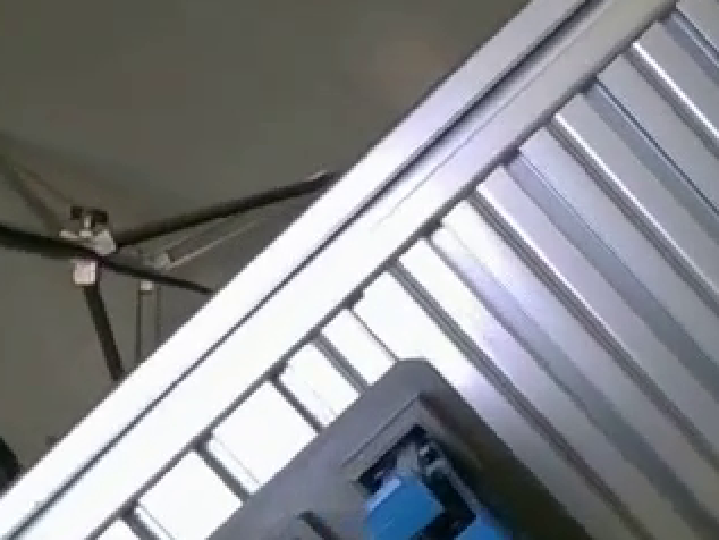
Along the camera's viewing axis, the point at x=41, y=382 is 1195 mm out.
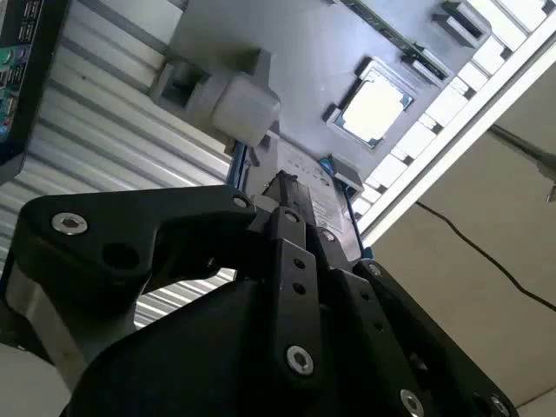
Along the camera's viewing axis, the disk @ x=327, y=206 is 262 mm out.
